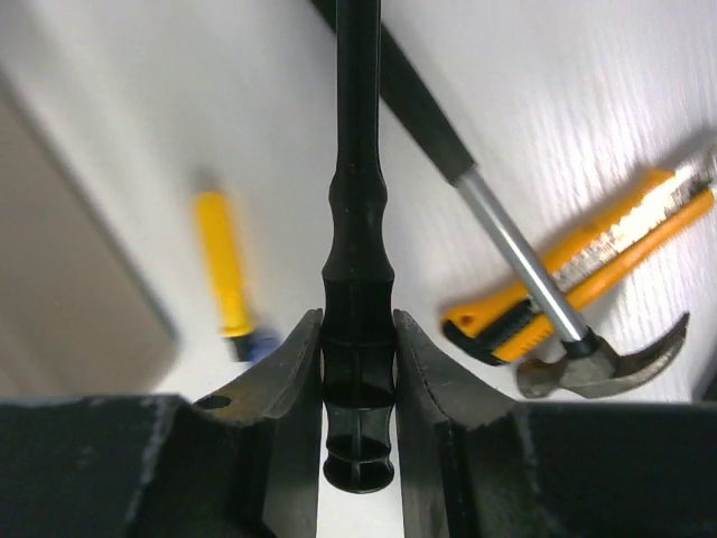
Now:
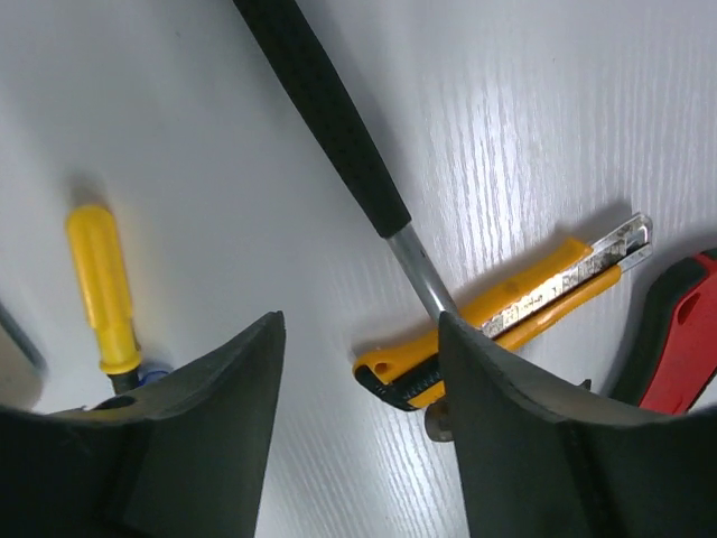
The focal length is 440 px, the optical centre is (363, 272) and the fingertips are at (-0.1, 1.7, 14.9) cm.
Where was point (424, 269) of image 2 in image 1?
[500, 220]
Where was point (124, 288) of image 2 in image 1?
[237, 262]
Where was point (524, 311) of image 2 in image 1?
[607, 250]
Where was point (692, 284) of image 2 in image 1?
out of view
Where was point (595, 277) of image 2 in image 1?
[684, 207]
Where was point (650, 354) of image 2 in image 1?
out of view
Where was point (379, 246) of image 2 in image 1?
[452, 198]
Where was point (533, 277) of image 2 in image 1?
[613, 214]
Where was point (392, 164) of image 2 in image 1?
[453, 114]
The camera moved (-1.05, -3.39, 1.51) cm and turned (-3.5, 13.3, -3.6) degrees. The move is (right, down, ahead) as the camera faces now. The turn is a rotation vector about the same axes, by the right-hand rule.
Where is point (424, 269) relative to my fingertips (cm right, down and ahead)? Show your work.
Same point in image 1: (500, 220)
Lens distortion: small
Without the rotation = (500, 220) rotated by (3.5, -13.3, 3.6) degrees = (398, 201)
Parallax in y = 201 − 269 = -68 px
Pixels from centre = 201 − 272 = -71 px
Depth = (focal length × move down − pixels from centre × move ahead) ÷ parallax = (440 × (-3.39) − (-71) × 1.51) ÷ (-68) = (-1491.6 − (-107.21)) ÷ (-68) = -1384.39 ÷ (-68) = 20.4 cm
Right of the camera = (x − centre x) × depth ÷ focal length = (424 − 363) × 20.4 ÷ 440 = 2.8 cm
Down from the camera = (y − centre y) × depth ÷ focal length = (269 − 272) × 20.4 ÷ 440 = -0.1 cm
Offset = (right, down, depth) − fingertips = (2.8, -0.1, 20.4) − (-0.1, 1.7, 14.9) = (2.9, -1.8, 5.5) cm
Between the fingers? no
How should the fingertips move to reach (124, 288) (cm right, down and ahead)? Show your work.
Same point in image 1: (237, 262)
Lens distortion: small
Without the rotation = (237, 262) rotated by (3.5, -13.3, 3.6) degrees = (117, 220)
Parallax in y = 220 − 288 = -68 px
Pixels from centre = 220 − 272 = -52 px
Depth = (focal length × move down − pixels from centre × move ahead) ÷ parallax = (440 × (-3.39) − (-52) × 1.51) ÷ (-68) = (-1491.6 − (-78.52)) ÷ (-68) = -1413.08 ÷ (-68) = 20.8 cm
Right of the camera ≈ -11.5 cm
Down from the camera ≈ 0.8 cm
Offset = (right, down, depth) − fingertips = (-11.5, 0.8, 20.8) − (-0.1, 1.7, 14.9) = (-11.4, -0.9, 5.9) cm
Between the fingers? no
